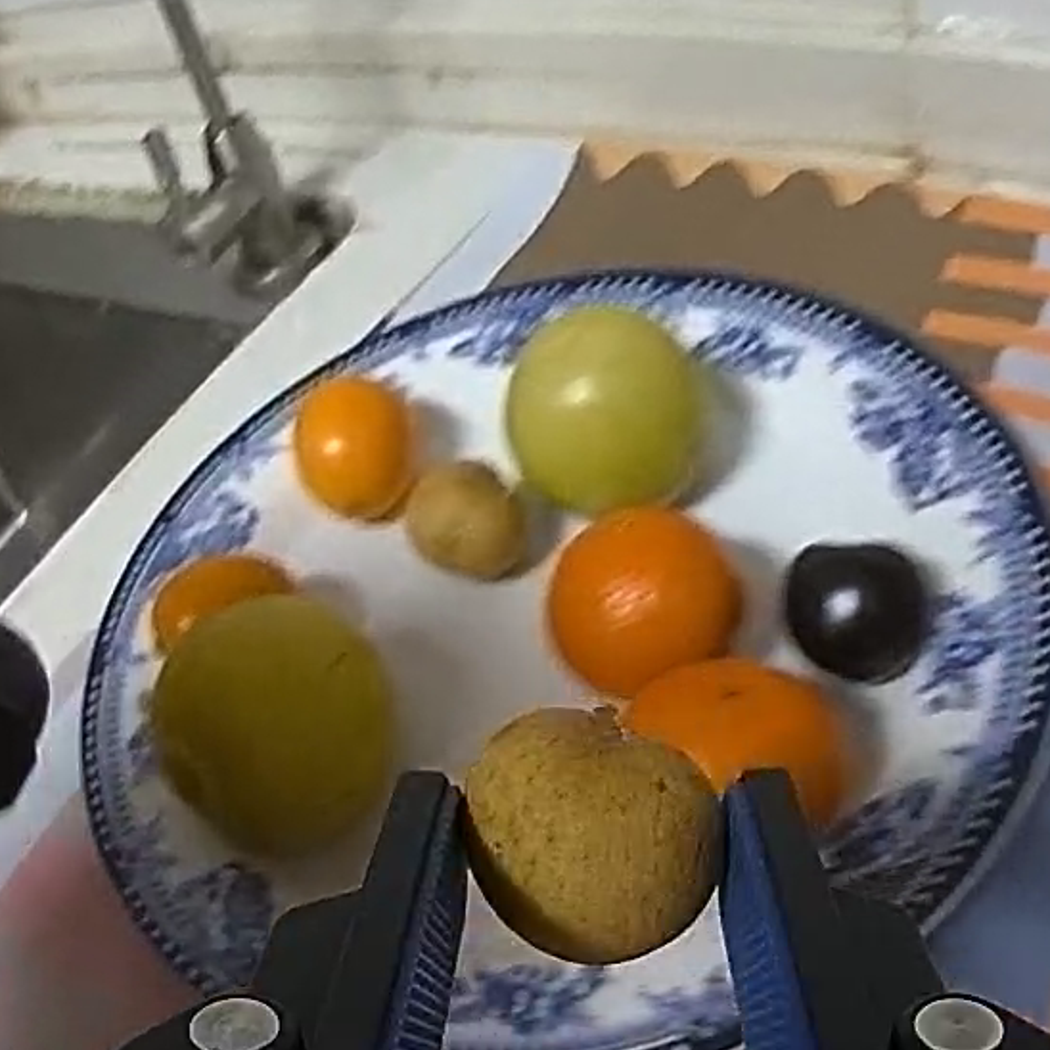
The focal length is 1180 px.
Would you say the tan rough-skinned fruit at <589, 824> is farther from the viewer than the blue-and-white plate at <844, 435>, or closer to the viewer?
closer
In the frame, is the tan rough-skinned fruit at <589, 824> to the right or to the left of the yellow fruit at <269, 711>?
right
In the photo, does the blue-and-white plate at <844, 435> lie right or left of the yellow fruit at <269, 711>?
right
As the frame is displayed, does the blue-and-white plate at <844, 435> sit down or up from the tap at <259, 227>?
down
